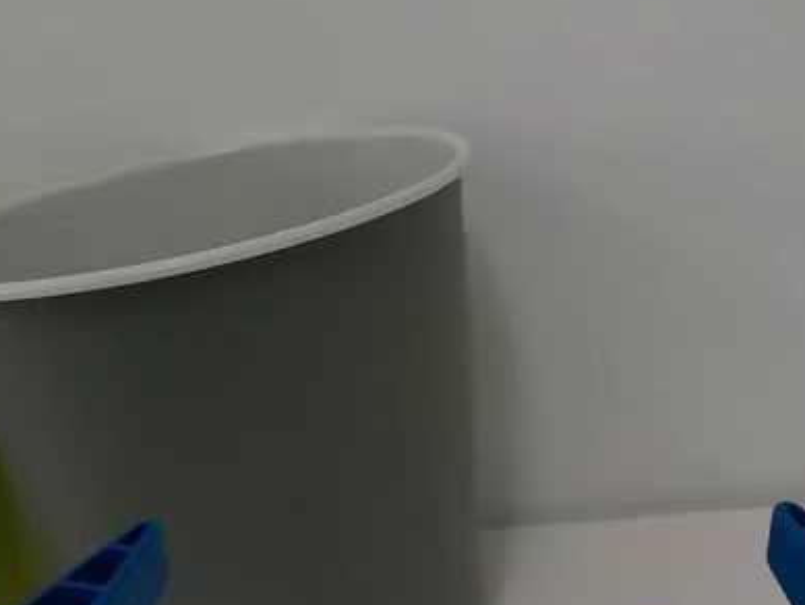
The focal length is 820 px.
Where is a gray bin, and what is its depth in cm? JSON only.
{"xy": [290, 373], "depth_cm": 24.0}
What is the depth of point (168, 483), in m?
0.25
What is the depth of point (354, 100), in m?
0.37
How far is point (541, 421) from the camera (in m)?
0.44
